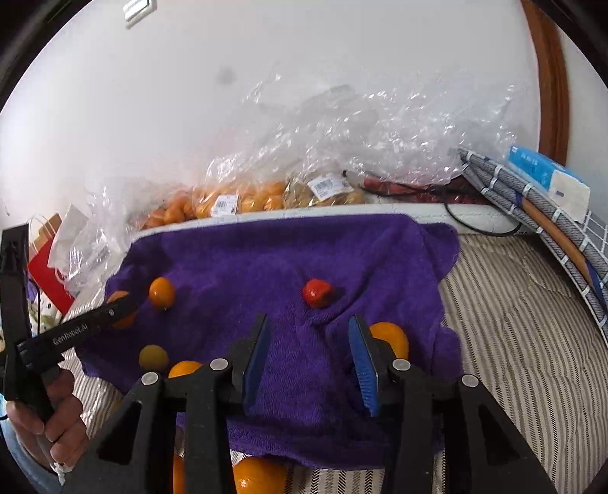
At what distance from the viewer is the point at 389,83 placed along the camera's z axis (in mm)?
298

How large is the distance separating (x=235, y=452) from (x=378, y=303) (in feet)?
0.509

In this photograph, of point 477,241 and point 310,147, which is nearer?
point 477,241

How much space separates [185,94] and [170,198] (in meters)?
0.202

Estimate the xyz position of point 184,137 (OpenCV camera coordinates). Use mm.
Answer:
(-232, -215, 382)

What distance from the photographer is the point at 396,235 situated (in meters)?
0.205

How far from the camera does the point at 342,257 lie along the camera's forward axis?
223 mm

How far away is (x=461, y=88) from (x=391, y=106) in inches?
6.60

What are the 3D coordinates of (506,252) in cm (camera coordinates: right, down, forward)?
(23.1, 0.2, 19.7)

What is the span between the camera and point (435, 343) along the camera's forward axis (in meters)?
0.114

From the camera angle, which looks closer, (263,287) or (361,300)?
(361,300)

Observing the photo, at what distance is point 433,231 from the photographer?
20.5 cm

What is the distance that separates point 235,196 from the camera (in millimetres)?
343

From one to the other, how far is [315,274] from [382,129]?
0.237 m

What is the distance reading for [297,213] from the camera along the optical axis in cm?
25.9

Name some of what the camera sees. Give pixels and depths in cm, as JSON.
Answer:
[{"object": "red fruit", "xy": [316, 291], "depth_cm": 18.0}, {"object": "striped bedding", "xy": [509, 324], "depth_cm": 13.4}, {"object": "greenish-yellow fruit", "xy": [154, 357], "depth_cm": 15.1}, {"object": "purple towel", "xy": [267, 259], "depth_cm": 25.0}]

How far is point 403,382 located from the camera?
64 mm

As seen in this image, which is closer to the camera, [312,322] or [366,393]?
[366,393]
